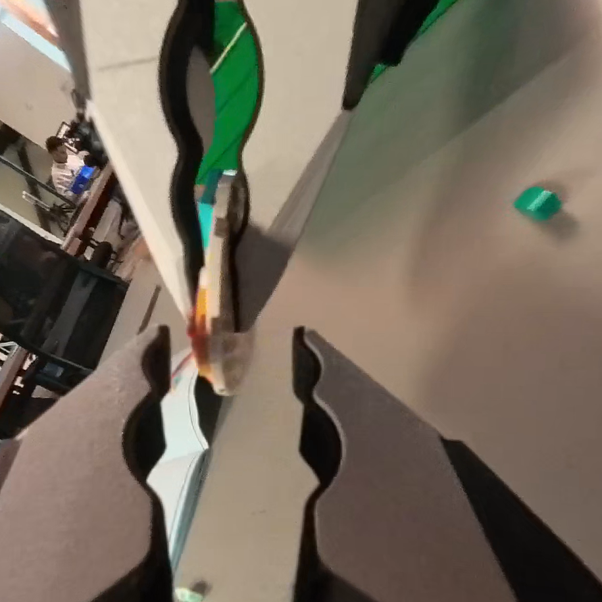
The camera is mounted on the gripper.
Input: Looking at this photo, what's the depth of the surface at (254, 374)?
Output: 33.1cm
Input: Quick one: depth of the surface at (106, 16)?
Output: 12.8cm
Input: What's the distance from my viewpoint to the surface at (240, 21)?
Output: 55.7cm
Input: i need the depth for the surface at (425, 445)
Output: 9.3cm
Input: Estimate the real-world distance between the surface at (425, 445) and the surface at (109, 301).
Output: 233.9cm
